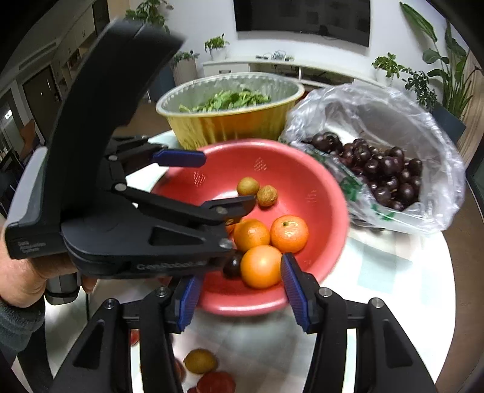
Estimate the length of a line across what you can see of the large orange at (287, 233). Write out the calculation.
Actual span ≈ 3.8 cm
Endpoints: (270, 234), (308, 233)
Span in the image = √((308 − 270)² + (234 − 233)²) = 38 px
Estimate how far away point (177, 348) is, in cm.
13.4
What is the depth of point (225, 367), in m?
0.123
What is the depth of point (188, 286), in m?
0.085
